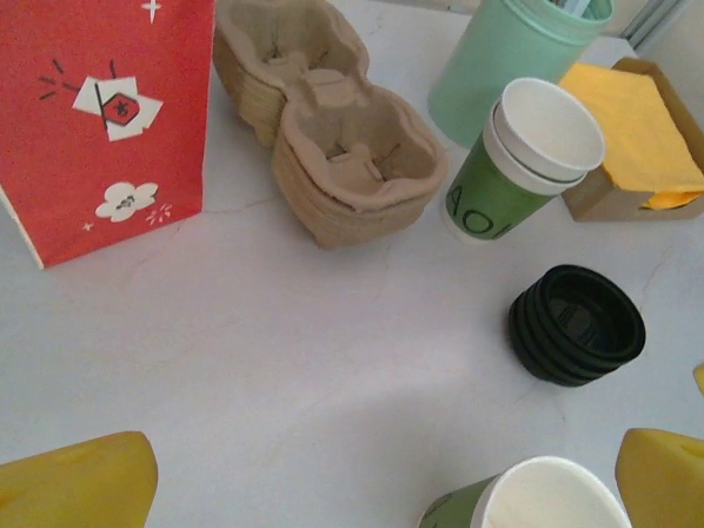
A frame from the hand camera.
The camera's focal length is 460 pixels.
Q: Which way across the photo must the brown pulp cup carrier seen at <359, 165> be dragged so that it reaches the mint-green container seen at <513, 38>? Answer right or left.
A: Right
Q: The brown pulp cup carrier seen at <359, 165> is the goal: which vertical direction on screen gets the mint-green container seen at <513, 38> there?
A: Down
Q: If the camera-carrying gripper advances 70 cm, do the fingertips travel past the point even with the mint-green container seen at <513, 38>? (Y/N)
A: Y
